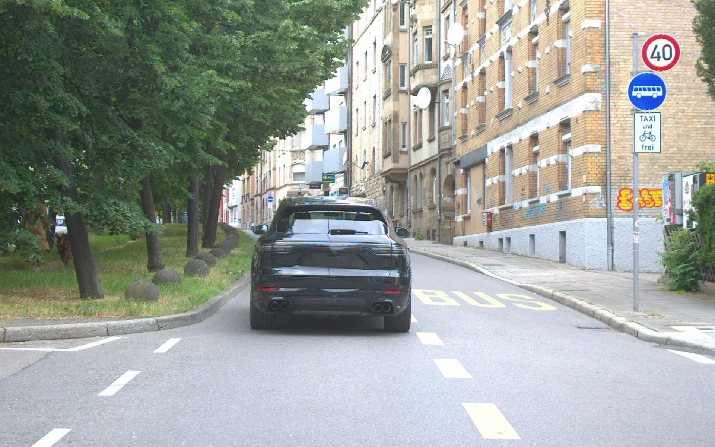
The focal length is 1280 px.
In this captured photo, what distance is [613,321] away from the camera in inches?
755

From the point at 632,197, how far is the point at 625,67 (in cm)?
336

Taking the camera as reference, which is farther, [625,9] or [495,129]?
[495,129]

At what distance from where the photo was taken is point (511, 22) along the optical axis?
44.2m

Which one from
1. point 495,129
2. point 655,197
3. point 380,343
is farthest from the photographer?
point 495,129

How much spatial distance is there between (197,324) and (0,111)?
4.69m

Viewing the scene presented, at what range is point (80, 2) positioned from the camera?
1680 centimetres

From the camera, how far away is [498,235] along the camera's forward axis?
46038mm

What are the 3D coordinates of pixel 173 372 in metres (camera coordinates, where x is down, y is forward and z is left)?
(1.38, 11.54, 1.64)

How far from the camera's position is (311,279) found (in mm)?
14459

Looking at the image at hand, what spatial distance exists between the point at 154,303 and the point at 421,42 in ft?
147

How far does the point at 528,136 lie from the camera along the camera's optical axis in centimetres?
4150

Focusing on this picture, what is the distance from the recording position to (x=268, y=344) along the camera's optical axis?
14156 millimetres

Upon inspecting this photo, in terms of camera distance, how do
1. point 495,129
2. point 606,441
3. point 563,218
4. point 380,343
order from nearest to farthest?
1. point 606,441
2. point 380,343
3. point 563,218
4. point 495,129

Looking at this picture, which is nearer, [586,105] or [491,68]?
[586,105]

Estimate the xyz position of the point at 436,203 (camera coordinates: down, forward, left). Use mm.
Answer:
(-750, 60731, -3870)

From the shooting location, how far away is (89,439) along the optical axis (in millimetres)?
8300

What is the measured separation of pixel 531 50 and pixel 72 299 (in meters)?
25.2

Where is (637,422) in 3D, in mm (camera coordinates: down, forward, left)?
(1478, 9313, -2060)

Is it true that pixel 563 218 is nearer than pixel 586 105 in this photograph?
No

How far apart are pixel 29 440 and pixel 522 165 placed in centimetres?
3595

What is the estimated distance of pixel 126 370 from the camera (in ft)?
38.4

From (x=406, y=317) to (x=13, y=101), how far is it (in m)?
5.85
